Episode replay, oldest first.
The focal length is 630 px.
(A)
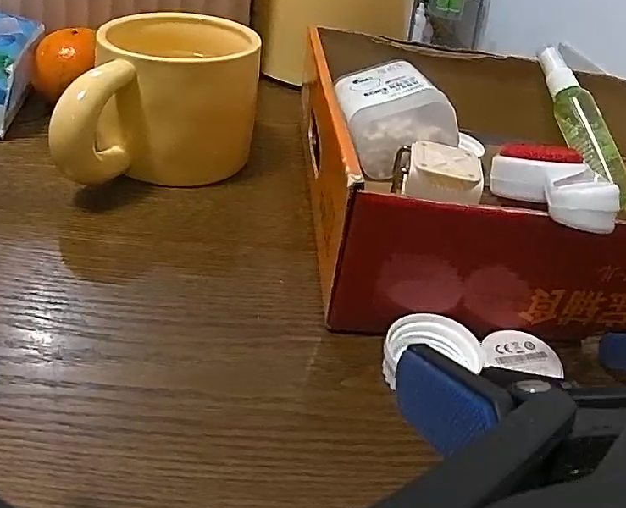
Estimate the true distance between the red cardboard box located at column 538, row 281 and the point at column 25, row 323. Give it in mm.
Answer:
216
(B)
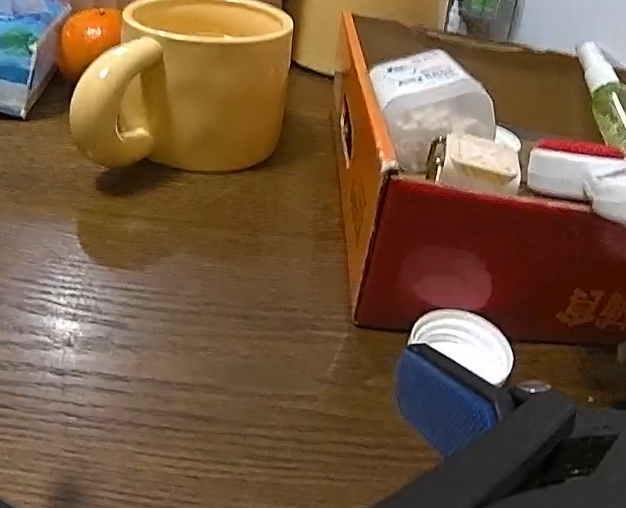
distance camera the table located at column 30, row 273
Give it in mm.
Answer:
248
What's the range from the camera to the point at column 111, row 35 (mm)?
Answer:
385
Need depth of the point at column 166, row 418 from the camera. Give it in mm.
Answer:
205
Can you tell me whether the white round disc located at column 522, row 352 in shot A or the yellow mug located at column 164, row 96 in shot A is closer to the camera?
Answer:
white round disc
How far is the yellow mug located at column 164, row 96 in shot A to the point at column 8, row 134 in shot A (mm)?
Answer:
131
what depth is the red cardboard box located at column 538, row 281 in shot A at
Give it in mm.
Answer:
260
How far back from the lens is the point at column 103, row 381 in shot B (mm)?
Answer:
211
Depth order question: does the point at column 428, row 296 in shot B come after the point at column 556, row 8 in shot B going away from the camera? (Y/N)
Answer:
N
